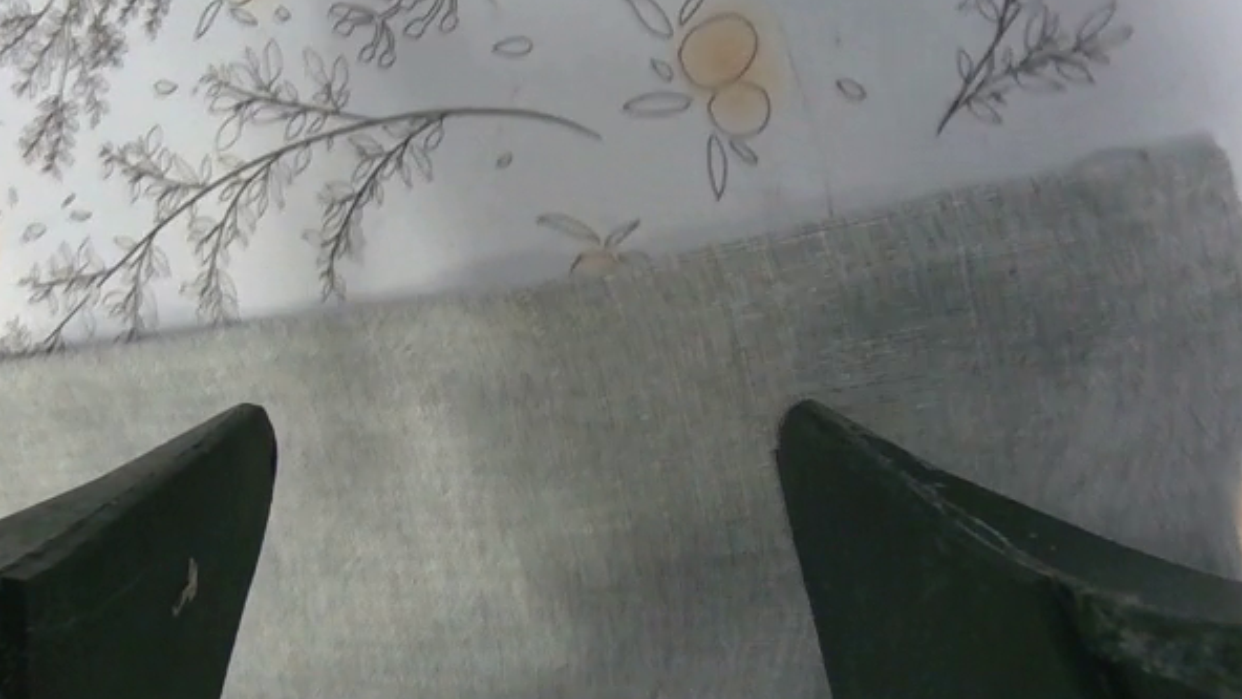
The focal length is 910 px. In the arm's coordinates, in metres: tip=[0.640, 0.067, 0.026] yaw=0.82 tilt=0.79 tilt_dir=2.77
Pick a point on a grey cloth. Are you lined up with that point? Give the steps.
Grey cloth: at (525, 639)
Going straight down, the gripper lands at: (562, 398)
Error right in the image ≈ -0.008 m
Error up in the image ≈ -0.050 m
Image right, in the arm's axes = (cos(yaw), sin(yaw)) = (cos(0.82), sin(0.82)) = (0.682, 0.731)
Image up, in the arm's axes = (-sin(yaw), cos(yaw)) = (-0.731, 0.682)
Move = error right * image right + error up * image up = -0.008 * (0.682, 0.731) + (-0.050) * (-0.731, 0.682) = (0.031, -0.040) m
New position = tip + move = (0.640, 0.067) + (0.031, -0.040) = (0.671, 0.027) m
Length of the move = sqrt(0.031^2 + (-0.040)^2) = 0.051 m
Lined up (within 0.02 m)? 0.051 >= 0.02, so no
